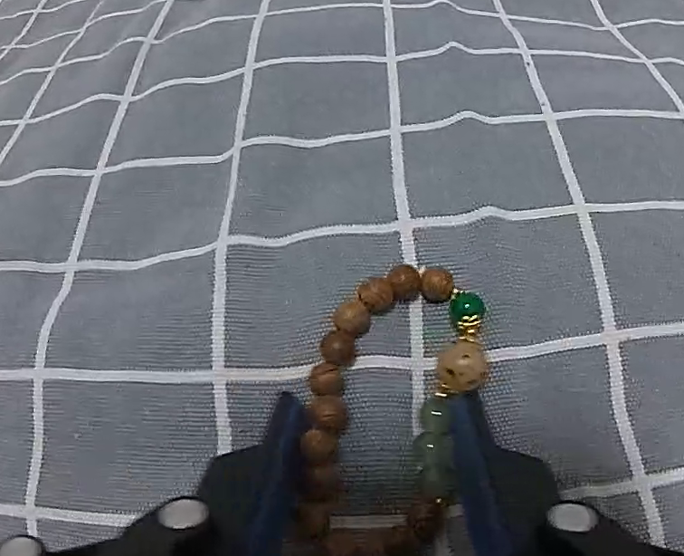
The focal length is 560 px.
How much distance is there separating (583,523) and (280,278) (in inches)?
3.64

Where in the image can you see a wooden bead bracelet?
(359, 408)

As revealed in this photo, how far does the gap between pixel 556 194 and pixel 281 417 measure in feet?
0.31

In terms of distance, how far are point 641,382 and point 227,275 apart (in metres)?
0.10

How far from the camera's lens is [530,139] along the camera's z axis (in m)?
0.15

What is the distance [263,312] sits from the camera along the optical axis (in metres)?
0.13

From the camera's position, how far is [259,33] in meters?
0.20

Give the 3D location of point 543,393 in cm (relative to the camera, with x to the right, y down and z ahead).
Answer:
(4.4, 2.6, 11.6)

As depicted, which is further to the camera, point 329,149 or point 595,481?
point 329,149

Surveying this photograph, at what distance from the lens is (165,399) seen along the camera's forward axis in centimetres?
12.5

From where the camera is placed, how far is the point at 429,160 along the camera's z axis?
0.15 meters

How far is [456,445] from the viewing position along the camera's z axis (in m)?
0.10

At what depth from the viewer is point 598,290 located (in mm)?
127

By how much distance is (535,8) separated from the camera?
203mm

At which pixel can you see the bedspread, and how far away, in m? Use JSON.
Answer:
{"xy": [369, 45], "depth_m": 0.187}

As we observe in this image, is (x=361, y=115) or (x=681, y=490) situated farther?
(x=361, y=115)

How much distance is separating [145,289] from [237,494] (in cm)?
7.6

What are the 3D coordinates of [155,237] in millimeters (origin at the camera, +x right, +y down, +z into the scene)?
(-53, -11, 151)

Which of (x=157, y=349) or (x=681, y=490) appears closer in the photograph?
(x=681, y=490)
